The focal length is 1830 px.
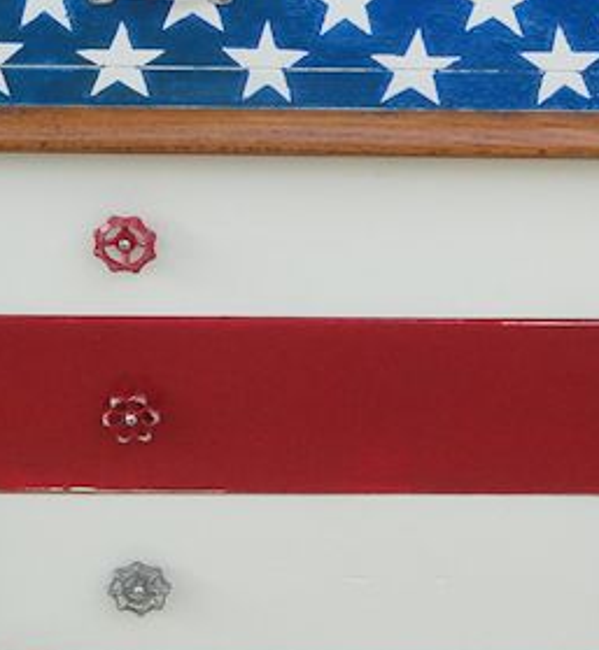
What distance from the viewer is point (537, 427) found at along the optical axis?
170cm

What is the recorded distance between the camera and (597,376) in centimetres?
167

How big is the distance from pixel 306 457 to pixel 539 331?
0.25 metres

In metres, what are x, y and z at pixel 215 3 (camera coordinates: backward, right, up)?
(-1.51, -0.07, 0.27)

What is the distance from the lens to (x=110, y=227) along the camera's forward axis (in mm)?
1609

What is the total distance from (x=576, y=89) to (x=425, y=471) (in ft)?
1.32

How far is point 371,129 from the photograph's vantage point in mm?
1543

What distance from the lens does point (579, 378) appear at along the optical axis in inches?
66.0

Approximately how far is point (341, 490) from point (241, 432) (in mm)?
113

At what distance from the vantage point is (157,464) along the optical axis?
173 cm

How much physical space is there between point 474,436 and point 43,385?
15.8 inches

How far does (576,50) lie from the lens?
152cm

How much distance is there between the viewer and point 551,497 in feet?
5.70

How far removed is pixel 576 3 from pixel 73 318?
1.74 ft

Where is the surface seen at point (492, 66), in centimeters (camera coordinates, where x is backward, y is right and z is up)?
(-153, 16, 22)

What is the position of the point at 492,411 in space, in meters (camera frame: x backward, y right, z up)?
(-1.69, 0.18, -0.08)

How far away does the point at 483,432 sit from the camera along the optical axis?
1.70 metres

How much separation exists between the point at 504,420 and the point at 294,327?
0.71 ft
